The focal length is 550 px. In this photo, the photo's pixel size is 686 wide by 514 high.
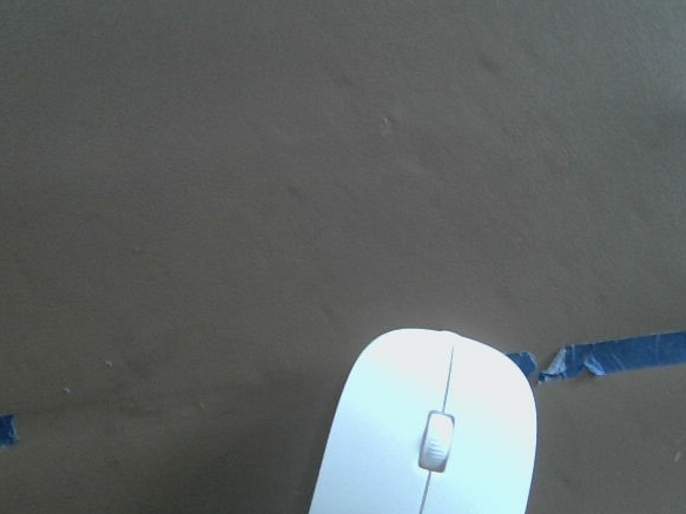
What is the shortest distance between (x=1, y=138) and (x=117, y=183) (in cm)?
3.8

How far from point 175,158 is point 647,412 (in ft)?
0.536

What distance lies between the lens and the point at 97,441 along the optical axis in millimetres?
176

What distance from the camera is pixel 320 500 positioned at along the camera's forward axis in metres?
0.148

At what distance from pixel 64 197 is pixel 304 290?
8.0cm

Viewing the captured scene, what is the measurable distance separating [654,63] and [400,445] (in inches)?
5.17

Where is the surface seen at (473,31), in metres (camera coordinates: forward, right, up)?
(0.160, 0.038, 0.066)

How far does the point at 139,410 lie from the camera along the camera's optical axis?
0.174 metres

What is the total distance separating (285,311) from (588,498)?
0.111 metres

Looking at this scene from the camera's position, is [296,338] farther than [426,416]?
Yes

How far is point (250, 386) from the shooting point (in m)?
0.172

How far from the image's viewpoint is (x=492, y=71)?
161 millimetres

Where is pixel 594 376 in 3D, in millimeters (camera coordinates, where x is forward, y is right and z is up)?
(167, 77, -36)

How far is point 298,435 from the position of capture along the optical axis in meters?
0.173

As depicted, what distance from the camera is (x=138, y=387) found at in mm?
174

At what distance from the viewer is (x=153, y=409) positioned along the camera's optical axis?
174 mm

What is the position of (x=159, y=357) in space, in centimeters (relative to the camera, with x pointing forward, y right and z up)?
(17.3, -5.8, -3.2)

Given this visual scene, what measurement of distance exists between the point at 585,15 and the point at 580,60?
0.50 inches

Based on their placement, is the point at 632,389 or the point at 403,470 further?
the point at 632,389

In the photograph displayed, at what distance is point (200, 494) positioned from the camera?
17.6 cm
